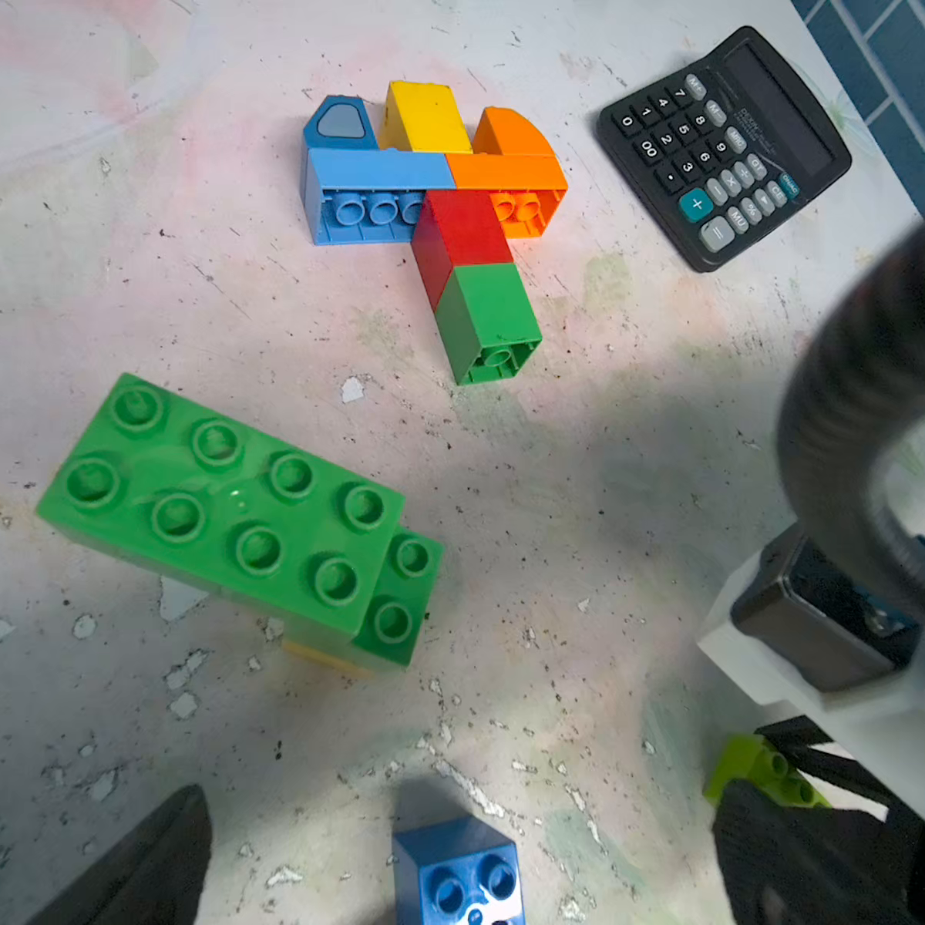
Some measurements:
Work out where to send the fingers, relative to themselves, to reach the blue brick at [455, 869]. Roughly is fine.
Shift 0 cm left, 7 cm down and 3 cm forward.

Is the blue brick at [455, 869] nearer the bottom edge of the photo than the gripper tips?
Yes.

